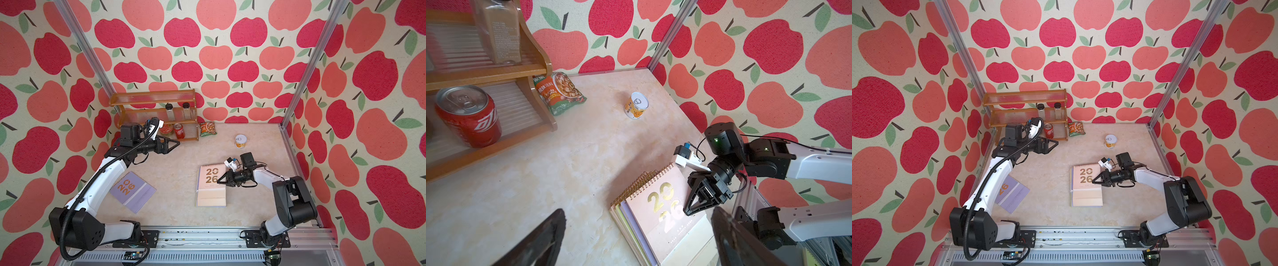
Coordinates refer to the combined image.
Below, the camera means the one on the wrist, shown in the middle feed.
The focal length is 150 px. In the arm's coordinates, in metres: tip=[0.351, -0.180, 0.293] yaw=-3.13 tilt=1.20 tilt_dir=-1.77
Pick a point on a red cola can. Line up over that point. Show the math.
Red cola can: pixel (470, 115)
Spot straight below the gripper: (569, 244)
Offset right in the image ≈ -0.195 m
Offset up in the image ≈ 0.137 m
Image right, in the arm's axes = (cos(yaw), sin(yaw)) = (cos(-3.13), sin(-3.13)) = (-1.000, -0.012)
Image up, in the arm's axes = (-sin(yaw), cos(yaw)) = (0.012, -1.000)
Move = offset right * image right + offset up * image up = -0.195 * (-1.000, -0.012) + 0.137 * (0.012, -1.000) = (0.197, -0.135) m
Target = tip + move = (0.351, -0.180) + (0.197, -0.135) = (0.548, -0.315) m
Length of the move = sqrt(0.197^2 + (-0.135)^2) = 0.239 m
Lined up already (within 0.02 m)? 0.239 >= 0.02, so no
